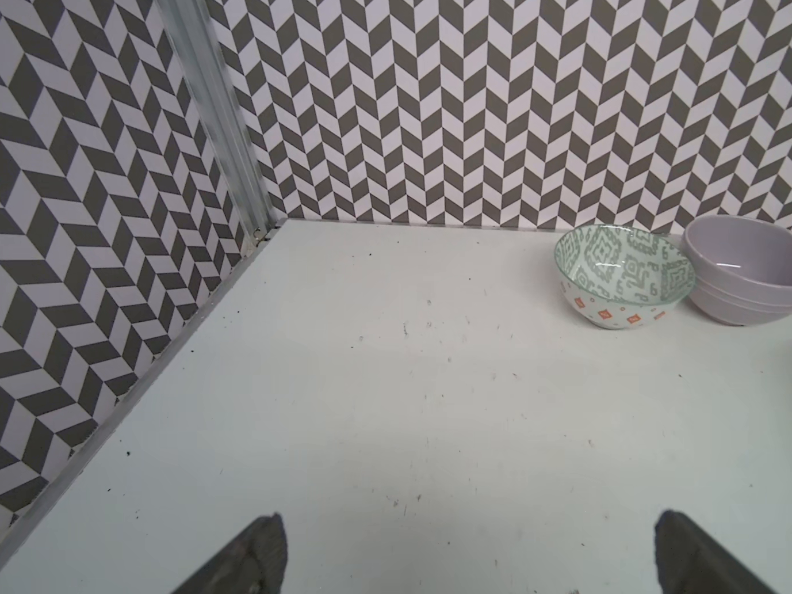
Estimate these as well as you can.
1. Give your best guess for how wide the green-patterned bowl at [620, 277] is.
A. 121 millimeters B. 236 millimeters
A
2. What's the length of the vector from the lilac bowl at [756, 267] to the green-patterned bowl at [620, 277]?
A. 139 millimeters B. 210 millimeters
A
3. What's the depth of the green-patterned bowl at [620, 277] in this frame?
A. 210 millimeters B. 1421 millimeters C. 397 millimeters D. 751 millimeters
C
4. Let me know the depth of the lilac bowl at [756, 267].
A. 398 millimeters B. 608 millimeters
A
